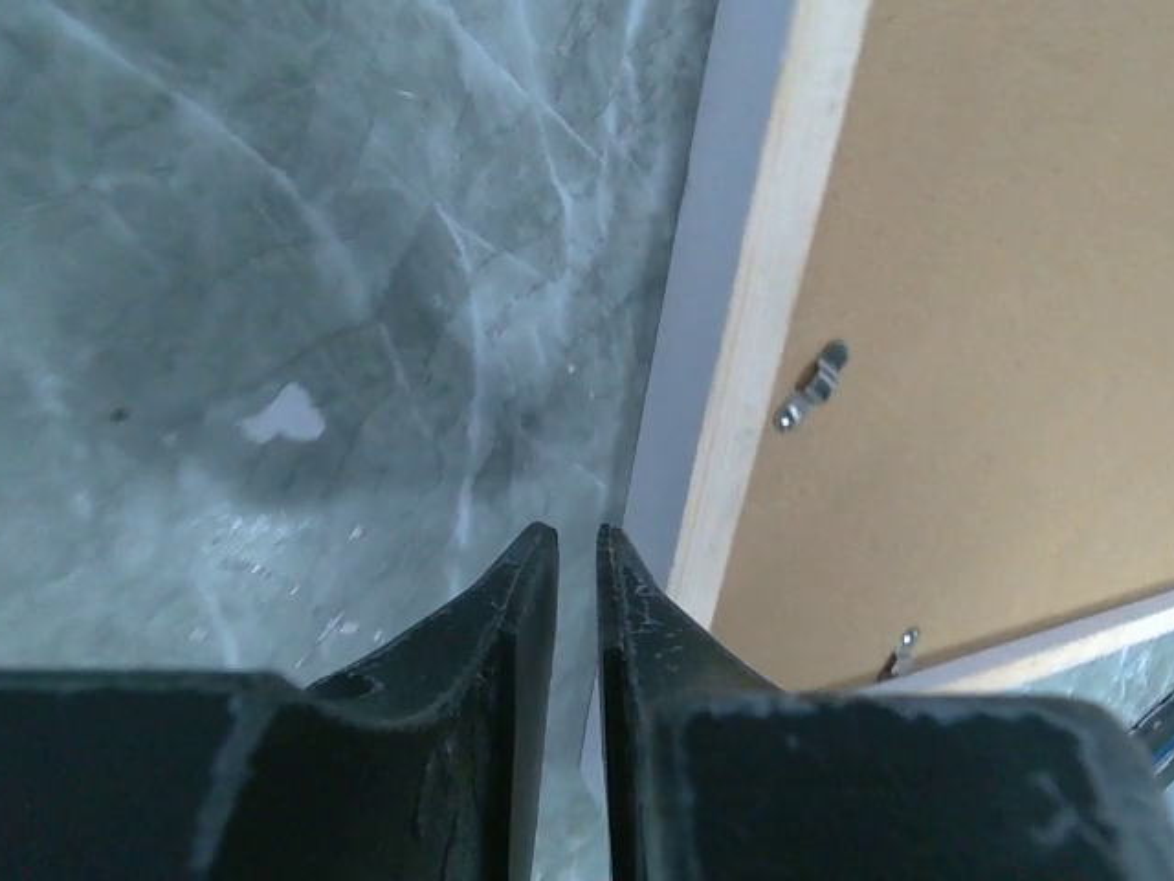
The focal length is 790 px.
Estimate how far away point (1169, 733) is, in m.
0.451
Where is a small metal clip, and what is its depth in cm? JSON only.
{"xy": [817, 386], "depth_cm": 17.5}
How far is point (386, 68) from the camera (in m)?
0.114
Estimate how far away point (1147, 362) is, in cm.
23.9
